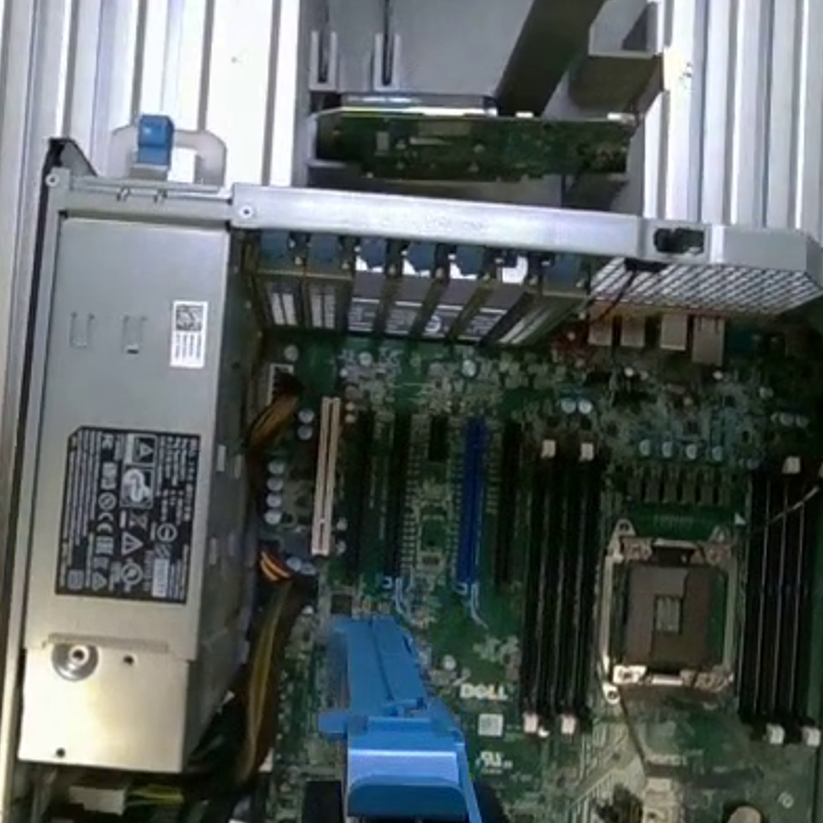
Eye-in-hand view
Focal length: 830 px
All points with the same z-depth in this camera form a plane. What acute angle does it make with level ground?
9 degrees.
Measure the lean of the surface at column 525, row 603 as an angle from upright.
86 degrees.
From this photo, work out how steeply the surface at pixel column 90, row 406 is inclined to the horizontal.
1 degree.
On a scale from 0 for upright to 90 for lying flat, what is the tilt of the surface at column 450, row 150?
5 degrees.
